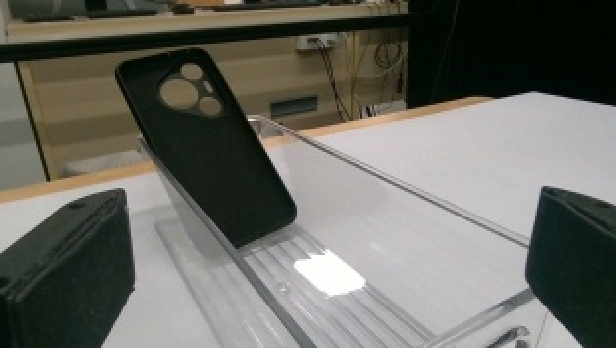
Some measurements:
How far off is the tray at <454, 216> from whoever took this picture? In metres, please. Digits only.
0.19
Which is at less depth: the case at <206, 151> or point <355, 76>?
case at <206, 151>
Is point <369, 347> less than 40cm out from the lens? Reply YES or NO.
YES
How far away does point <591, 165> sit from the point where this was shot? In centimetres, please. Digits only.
43
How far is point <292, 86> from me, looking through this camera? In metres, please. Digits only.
1.66
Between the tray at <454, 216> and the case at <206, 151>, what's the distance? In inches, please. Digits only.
7
